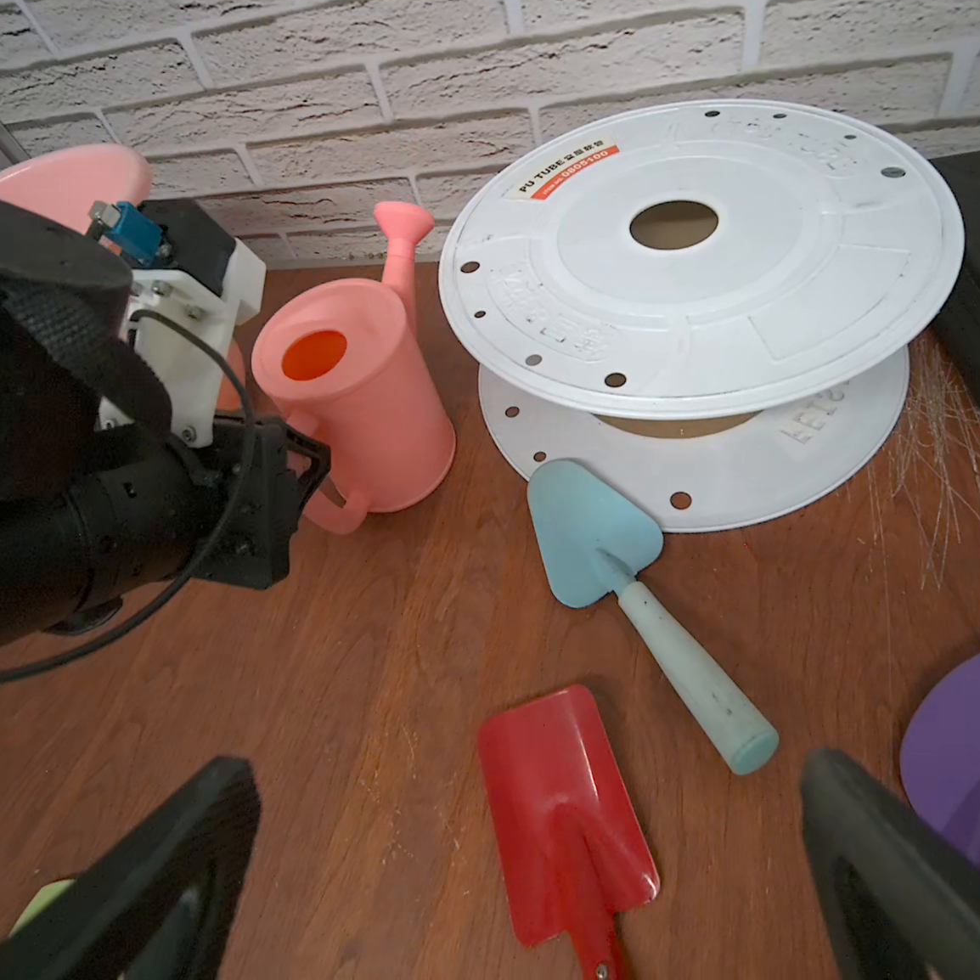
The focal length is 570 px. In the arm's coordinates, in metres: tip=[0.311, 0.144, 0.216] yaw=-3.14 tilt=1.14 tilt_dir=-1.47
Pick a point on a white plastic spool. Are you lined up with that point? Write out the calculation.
White plastic spool: at (780, 312)
Going straight down, the gripper lands at: (635, 889)
Offset right in the picture ≈ 0.106 m
Offset up in the picture ≈ 0.223 m
Picture right, in the arm's axes = (cos(yaw), sin(yaw)) = (cos(-3.14), sin(-3.14)) = (-1.000, -0.002)
Picture up, in the arm's axes = (-sin(yaw), cos(yaw)) = (0.002, -1.000)
Move = offset right × picture right + offset up × picture up = 0.106 × (-1.000, -0.002) + 0.223 × (0.002, -1.000) = (-0.106, -0.223) m
New position = tip + move = (0.311, 0.144) + (-0.106, -0.223) = (0.205, -0.079) m
Length of the move = √((-0.106)² + (-0.223)²) = 0.247 m
Lined up (within 0.02 m)? 0.247 ≥ 0.02, so no
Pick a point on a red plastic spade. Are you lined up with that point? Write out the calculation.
Red plastic spade: at (577, 861)
Going straight down, the gripper lands at: (635, 889)
Offset right in the picture ≈ -0.025 m
Offset up in the picture ≈ 0.010 m
Picture right, in the arm's axes = (cos(yaw), sin(yaw)) = (cos(-3.14), sin(-3.14)) = (-1.000, -0.002)
Picture up, in the arm's axes = (-sin(yaw), cos(yaw)) = (0.002, -1.000)
Move = offset right × picture right + offset up × picture up = -0.025 × (-1.000, -0.002) + 0.010 × (0.002, -1.000) = (0.025, -0.010) m
New position = tip + move = (0.311, 0.144) + (0.025, -0.010) = (0.336, 0.134) m
Length of the move = √(0.025² + (-0.010)²) = 0.027 m
Lined up (within 0.02 m)? 0.027 ≥ 0.02, so no
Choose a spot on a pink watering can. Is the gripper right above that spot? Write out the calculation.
Pink watering can: at (339, 366)
Going straight down, the gripper lands at: (635, 889)
Offset right in the picture ≈ -0.134 m
Offset up in the picture ≈ 0.220 m
Picture right, in the arm's axes = (cos(yaw), sin(yaw)) = (cos(-3.14), sin(-3.14)) = (-1.000, -0.002)
Picture up, in the arm's axes = (-sin(yaw), cos(yaw)) = (0.002, -1.000)
Move = offset right × picture right + offset up × picture up = -0.134 × (-1.000, -0.002) + 0.220 × (0.002, -1.000) = (0.134, -0.220) m
New position = tip + move = (0.311, 0.144) + (0.134, -0.220) = (0.445, -0.076) m
Length of the move = √(0.134² + (-0.220)²) = 0.258 m
Lined up (within 0.02 m)? 0.258 ≥ 0.02, so no
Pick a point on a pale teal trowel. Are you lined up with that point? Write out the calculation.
Pale teal trowel: at (599, 536)
Going straight down, the gripper lands at: (635, 889)
Offset right in the picture ≈ -0.004 m
Offset up in the picture ≈ 0.165 m
Picture right, in the arm's axes = (cos(yaw), sin(yaw)) = (cos(-3.14), sin(-3.14)) = (-1.000, -0.002)
Picture up, in the arm's axes = (-sin(yaw), cos(yaw)) = (0.002, -1.000)
Move = offset right × picture right + offset up × picture up = -0.004 × (-1.000, -0.002) + 0.165 × (0.002, -1.000) = (0.004, -0.165) m
New position = tip + move = (0.311, 0.144) + (0.004, -0.165) = (0.315, -0.021) m
Length of the move = √(0.004² + (-0.165)²) = 0.165 m
Lined up (within 0.02 m)? 0.165 ≥ 0.02, so no
